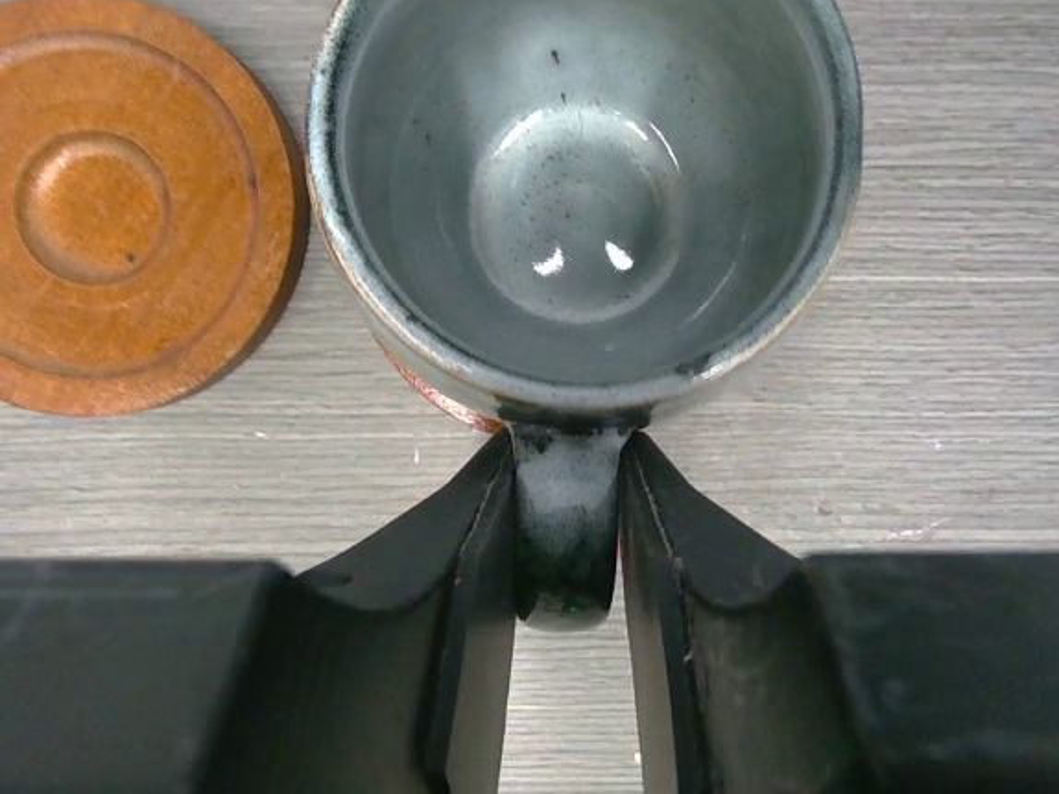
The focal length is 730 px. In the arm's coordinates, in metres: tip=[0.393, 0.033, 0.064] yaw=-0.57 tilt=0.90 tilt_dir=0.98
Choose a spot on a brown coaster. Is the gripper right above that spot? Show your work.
Brown coaster: at (154, 231)
Going straight down, the gripper lands at: (569, 446)
Offset right in the image ≈ -0.110 m
Offset up in the image ≈ 0.053 m
Image right, in the arm's axes = (cos(yaw), sin(yaw)) = (cos(-0.57), sin(-0.57)) = (0.842, -0.540)
Image up, in the arm's axes = (-sin(yaw), cos(yaw)) = (0.540, 0.842)
Move = offset right × image right + offset up × image up = -0.110 × (0.842, -0.540) + 0.053 × (0.540, 0.842) = (-0.064, 0.104) m
Target = tip + move = (0.393, 0.033) + (-0.064, 0.104) = (0.329, 0.137) m
Length of the move = √((-0.064)² + 0.104²) = 0.122 m
Lined up (within 0.02 m)? 0.122 ≥ 0.02, so no
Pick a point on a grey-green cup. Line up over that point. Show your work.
Grey-green cup: at (583, 115)
Going straight down, the gripper lands at: (569, 446)
Offset right in the image ≈ 0.002 m
Offset up in the image ≈ 0.062 m
Image right, in the arm's axes = (cos(yaw), sin(yaw)) = (cos(-0.57), sin(-0.57)) = (0.842, -0.540)
Image up, in the arm's axes = (-sin(yaw), cos(yaw)) = (0.540, 0.842)
Move = offset right × image right + offset up × image up = 0.002 × (0.842, -0.540) + 0.062 × (0.540, 0.842) = (0.035, 0.051) m
Target = tip + move = (0.393, 0.033) + (0.035, 0.051) = (0.428, 0.084) m
Length of the move = √(0.035² + 0.051²) = 0.062 m
Lined up to begin with (within 0.02 m)? 0.062 ≥ 0.02, so no
